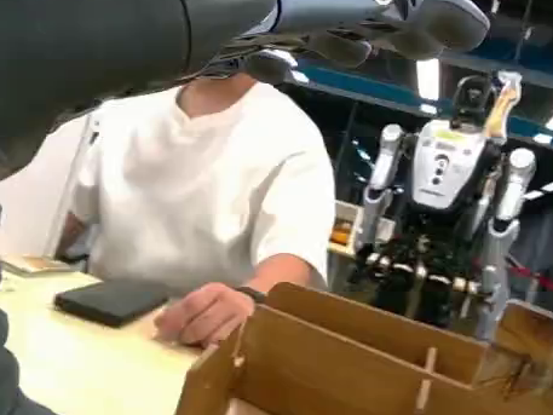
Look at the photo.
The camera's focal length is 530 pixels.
Which is farther away in this picture, the spot at pixel 439,305 or the box wall located at 353,381? Reply in plain English. The spot at pixel 439,305 is further.
Which is closer: the spot at pixel 385,172, the spot at pixel 287,367? Reply in plain English. The spot at pixel 287,367 is in front.
Is the gap between the camera and the spot at pixel 271,346 smaller than 17 centimeters? True or false? False
What's the depth to the spot at pixel 370,322? Reply in plain English. It's about 28.3 centimeters away.
how far is it the spot at pixel 385,172 to the spot at pixel 287,367
Reply in plain English. Roughly 200.1 centimeters in a straight line.
What depth would a depth sensor at the camera report for the spot at pixel 322,316? Reply in plain English. The depth is 29.4 centimeters.
Please report the distance between the lens and the spot at pixel 489,293. Reply in plain English. Looks like 196.7 centimeters.
